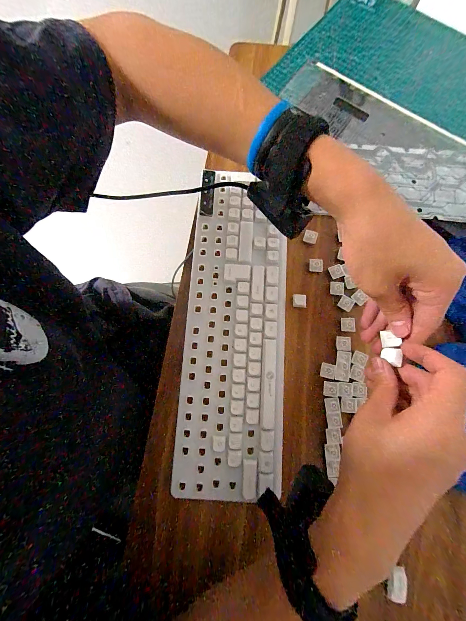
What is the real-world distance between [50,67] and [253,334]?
294mm

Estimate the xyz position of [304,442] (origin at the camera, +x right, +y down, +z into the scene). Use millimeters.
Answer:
(88, 163, 299)

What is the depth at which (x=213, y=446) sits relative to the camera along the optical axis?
287mm

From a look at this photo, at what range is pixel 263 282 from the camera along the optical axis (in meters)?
0.324

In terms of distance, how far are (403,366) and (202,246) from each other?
27.0 centimetres

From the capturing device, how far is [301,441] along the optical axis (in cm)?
30.1

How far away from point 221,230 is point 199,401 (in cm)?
22.8

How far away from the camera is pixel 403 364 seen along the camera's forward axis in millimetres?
229

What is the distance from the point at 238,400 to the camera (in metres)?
0.296

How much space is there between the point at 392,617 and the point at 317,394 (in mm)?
236

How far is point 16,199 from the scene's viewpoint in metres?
0.245

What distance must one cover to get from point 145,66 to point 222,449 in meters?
0.385

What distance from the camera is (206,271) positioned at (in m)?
0.330

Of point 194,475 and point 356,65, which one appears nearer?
point 194,475

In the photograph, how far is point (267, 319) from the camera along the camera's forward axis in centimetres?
31.5

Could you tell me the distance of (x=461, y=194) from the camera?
338mm

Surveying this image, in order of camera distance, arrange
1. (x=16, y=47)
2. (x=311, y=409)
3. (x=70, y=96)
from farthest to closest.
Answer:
(x=311, y=409) > (x=70, y=96) > (x=16, y=47)

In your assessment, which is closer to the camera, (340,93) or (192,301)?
(192,301)

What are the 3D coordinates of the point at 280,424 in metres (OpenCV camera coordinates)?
(0.056, 0.136, 0.290)

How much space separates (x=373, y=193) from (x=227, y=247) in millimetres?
196

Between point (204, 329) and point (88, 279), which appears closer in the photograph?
point (204, 329)

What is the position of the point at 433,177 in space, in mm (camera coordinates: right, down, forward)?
(284, -189, 343)

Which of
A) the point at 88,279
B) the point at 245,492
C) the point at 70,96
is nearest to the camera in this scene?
the point at 70,96
